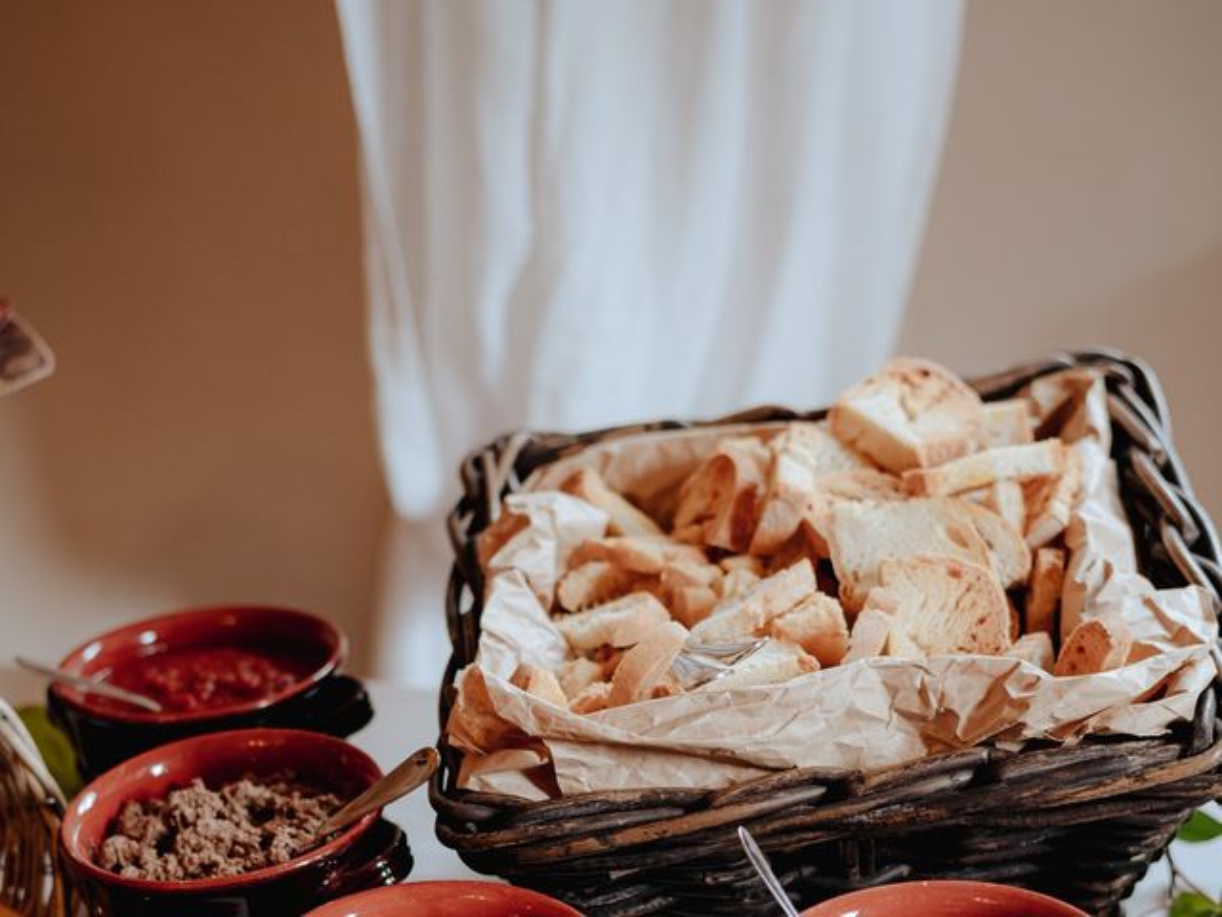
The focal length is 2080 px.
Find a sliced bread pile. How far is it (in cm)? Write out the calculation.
Location: (833, 549)
Edges: (484, 560), (1079, 497)
Span in the image = sqrt((1079 - 484)^2 + (560 - 497)^2) = 598 px
Actual span: about 32.0 cm
Distance = focal length * actual span / span in the image = 2080 * 32.0 / 598 = 111.3 cm
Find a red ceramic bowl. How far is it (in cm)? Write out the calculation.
Location: (201, 633)
Edges: (52, 686), (342, 637)
Span in the image = sqrt((342 - 52)^2 + (686 - 637)^2) = 294 px
Actual span: about 16.7 cm
Distance = focal length * actual span / span in the image = 2080 * 16.7 / 294 = 118.1 cm
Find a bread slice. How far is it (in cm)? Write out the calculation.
Location: (919, 537)
Edges: (829, 541), (1020, 537)
Span in the image = sqrt((1020 - 829)^2 + (541 - 537)^2) = 191 px
Actual span: about 10.0 cm
Distance = focal length * actual span / span in the image = 2080 * 10.0 / 191 = 108.9 cm
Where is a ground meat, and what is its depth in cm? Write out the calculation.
Location: (216, 830)
Edges: (98, 854), (338, 805)
Span in the image = sqrt((338 - 98)^2 + (854 - 805)^2) = 245 px
Actual span: about 11.5 cm
Distance = focal length * actual span / span in the image = 2080 * 11.5 / 245 = 97.6 cm
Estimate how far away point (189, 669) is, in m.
1.153
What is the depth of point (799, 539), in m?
1.133
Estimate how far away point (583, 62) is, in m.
1.494
